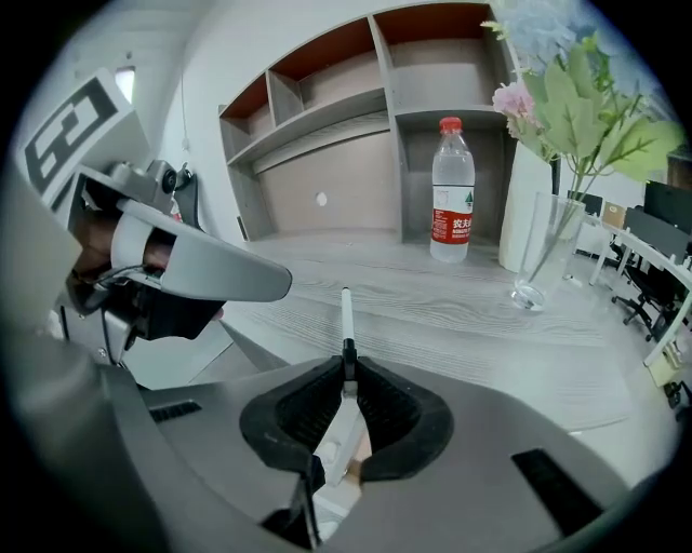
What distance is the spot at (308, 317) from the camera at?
19.0 cm
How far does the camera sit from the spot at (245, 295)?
8.4 cm
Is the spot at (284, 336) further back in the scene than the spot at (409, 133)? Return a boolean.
false
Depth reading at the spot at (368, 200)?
47.4 cm
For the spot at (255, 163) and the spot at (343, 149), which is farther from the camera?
the spot at (255, 163)
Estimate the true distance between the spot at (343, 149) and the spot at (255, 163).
40.7 cm
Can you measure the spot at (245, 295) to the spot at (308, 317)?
11.3 cm
